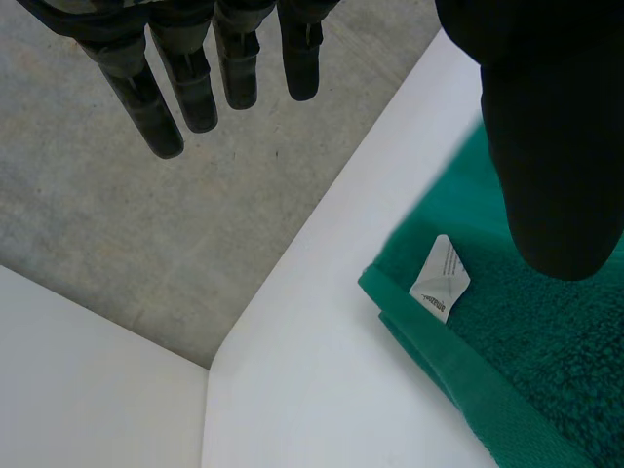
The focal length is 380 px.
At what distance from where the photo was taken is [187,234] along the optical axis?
595mm

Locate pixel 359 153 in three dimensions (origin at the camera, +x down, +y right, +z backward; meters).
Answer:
(-0.129, 0.072, -0.591)

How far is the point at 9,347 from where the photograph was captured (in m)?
0.42

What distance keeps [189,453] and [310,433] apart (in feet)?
0.71

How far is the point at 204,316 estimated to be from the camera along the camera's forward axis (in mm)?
630

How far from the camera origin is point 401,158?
446mm

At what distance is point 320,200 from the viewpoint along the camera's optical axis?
2.051ft

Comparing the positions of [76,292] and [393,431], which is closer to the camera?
[393,431]

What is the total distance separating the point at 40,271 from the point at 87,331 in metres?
0.13

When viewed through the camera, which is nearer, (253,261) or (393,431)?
(393,431)

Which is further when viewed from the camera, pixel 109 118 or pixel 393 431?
pixel 109 118

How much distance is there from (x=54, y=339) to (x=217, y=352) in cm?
23.8

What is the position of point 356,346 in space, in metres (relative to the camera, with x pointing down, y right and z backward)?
(0.090, 0.036, -0.314)

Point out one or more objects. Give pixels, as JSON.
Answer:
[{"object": "white label", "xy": [441, 278]}]

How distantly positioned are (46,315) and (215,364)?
0.801 feet

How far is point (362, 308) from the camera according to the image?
0.34 m

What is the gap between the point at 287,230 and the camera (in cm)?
62.7

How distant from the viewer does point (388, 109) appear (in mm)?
593
